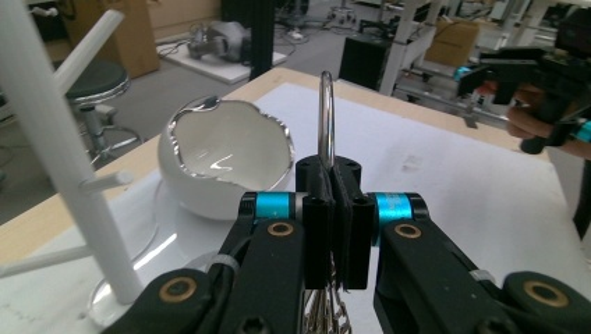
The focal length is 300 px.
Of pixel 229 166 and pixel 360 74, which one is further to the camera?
pixel 360 74

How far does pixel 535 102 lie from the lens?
31.1 cm

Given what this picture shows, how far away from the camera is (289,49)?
110.75 inches

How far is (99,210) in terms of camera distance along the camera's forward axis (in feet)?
0.60

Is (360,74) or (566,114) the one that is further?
(360,74)

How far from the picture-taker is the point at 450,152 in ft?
1.65

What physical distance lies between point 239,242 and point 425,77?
3.12 m

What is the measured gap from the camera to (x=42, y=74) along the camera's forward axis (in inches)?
5.26

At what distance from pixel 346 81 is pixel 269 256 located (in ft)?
7.87

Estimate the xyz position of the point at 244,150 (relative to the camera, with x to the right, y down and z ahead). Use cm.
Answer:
(-5.7, -1.7, 34.8)

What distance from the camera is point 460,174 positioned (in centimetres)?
45.4

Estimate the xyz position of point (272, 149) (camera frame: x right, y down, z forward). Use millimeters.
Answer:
(-24, -18, 339)

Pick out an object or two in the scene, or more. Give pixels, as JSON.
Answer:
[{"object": "large metal key ring", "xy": [325, 116]}]

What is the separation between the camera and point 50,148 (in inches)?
5.85

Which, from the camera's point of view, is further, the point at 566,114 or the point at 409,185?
the point at 409,185

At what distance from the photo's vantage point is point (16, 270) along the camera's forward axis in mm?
159

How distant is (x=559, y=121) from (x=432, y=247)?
319mm

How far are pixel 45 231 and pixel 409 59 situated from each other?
232.7 centimetres
